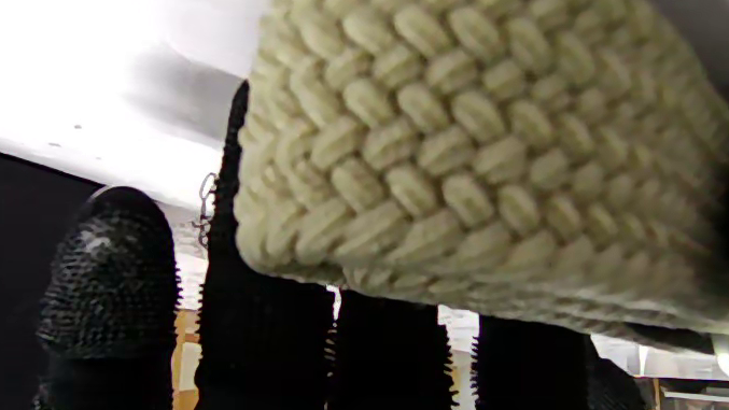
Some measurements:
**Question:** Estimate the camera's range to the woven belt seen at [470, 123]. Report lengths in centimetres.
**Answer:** approximately 5.9 centimeters

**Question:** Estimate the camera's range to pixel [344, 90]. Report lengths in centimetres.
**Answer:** approximately 6.3 centimeters

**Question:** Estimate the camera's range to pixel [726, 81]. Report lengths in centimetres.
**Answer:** approximately 8.9 centimeters

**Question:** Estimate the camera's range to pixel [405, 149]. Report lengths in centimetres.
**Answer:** approximately 6.1 centimeters

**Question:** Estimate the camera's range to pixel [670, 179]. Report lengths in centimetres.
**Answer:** approximately 6.6 centimeters

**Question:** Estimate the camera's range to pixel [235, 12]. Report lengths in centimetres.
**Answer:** approximately 8.4 centimeters

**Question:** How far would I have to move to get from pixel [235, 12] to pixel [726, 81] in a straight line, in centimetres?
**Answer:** approximately 7.4 centimeters

